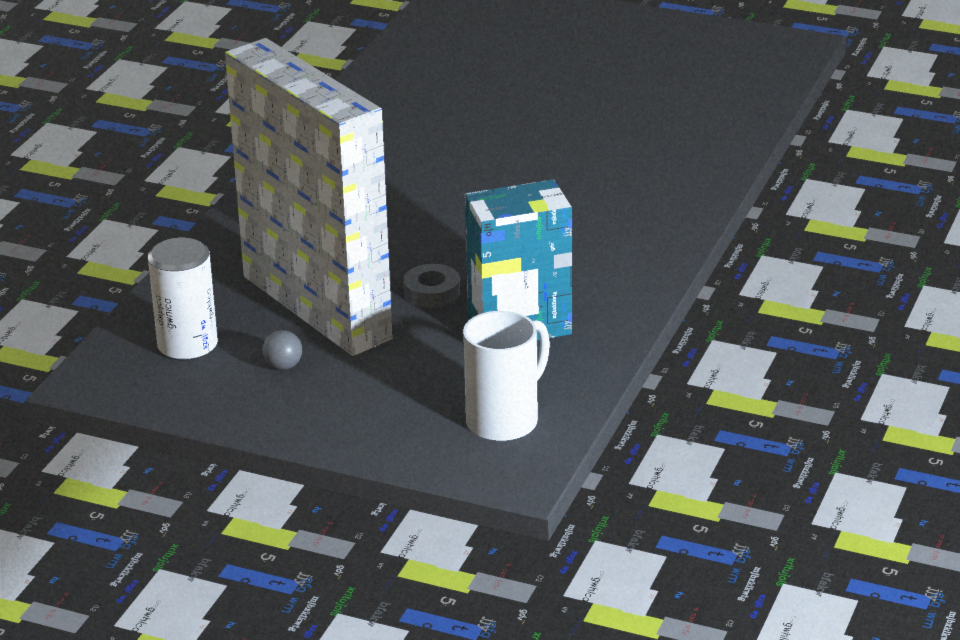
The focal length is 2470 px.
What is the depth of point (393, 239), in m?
2.92
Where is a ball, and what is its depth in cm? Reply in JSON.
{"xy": [282, 350], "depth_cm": 266.1}
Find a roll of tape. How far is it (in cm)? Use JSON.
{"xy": [428, 293], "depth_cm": 277.7}
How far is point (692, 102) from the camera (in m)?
3.19
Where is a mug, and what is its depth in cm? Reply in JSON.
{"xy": [503, 373], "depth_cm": 252.4}
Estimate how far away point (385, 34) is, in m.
3.37
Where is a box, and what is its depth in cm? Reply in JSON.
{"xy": [311, 194], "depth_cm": 265.2}
